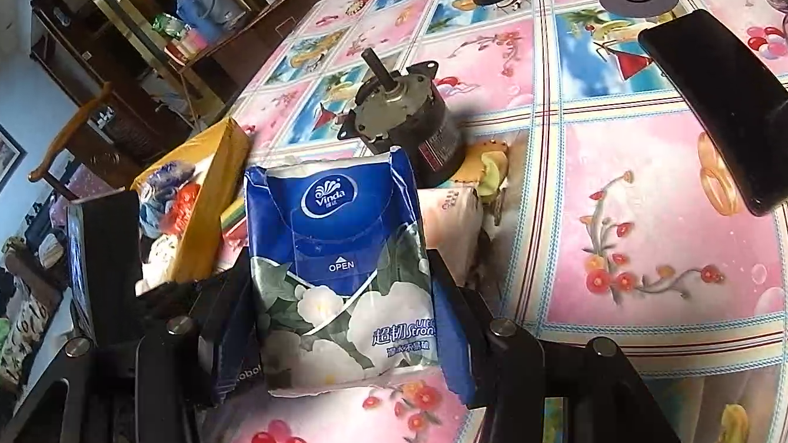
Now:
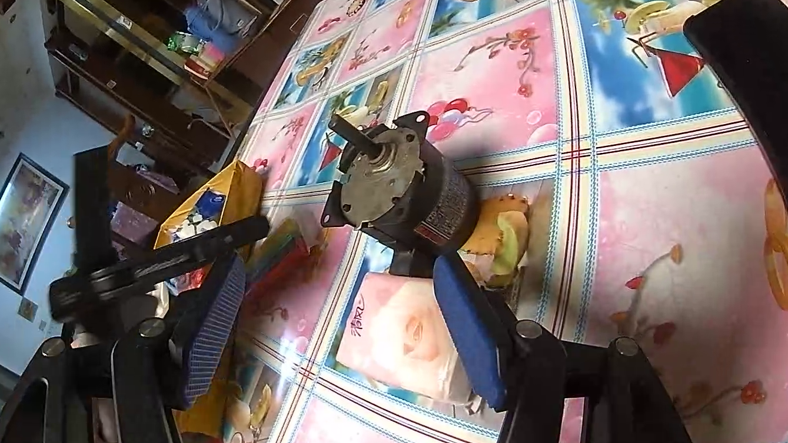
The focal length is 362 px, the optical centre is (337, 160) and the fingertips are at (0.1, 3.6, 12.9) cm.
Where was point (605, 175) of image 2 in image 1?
[570, 127]
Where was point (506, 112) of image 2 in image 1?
[490, 86]
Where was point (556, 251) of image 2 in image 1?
[531, 176]
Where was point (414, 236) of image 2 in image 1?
[417, 153]
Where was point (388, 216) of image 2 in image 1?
[403, 125]
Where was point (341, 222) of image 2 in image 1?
[356, 135]
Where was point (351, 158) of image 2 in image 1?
[366, 94]
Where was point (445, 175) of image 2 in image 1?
[446, 112]
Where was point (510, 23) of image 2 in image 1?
[499, 27]
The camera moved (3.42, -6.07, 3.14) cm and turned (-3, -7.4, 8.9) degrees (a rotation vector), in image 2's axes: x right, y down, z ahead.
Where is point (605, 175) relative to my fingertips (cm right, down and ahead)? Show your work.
In image 1: (570, 127)
Lens distortion: too large to triangulate
Estimated depth ≈ 13.6 cm
Right of the camera ≈ 12.6 cm
Down from the camera ≈ 0.7 cm
Offset = (right, down, depth) − fingertips = (12.6, 0.7, 13.6) − (0.1, 3.6, 12.9) = (12.5, -2.9, 0.7) cm
Between the fingers? no
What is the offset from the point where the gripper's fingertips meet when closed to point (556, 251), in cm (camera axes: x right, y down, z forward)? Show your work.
In image 1: (531, 176)
Lens distortion: too large to triangulate
Estimated depth ≈ 13.9 cm
Right of the camera ≈ 10.0 cm
Down from the camera ≈ 4.1 cm
Offset = (right, down, depth) − fingertips = (10.0, 4.1, 13.9) − (0.1, 3.6, 12.9) = (9.9, 0.5, 1.0) cm
Between the fingers? no
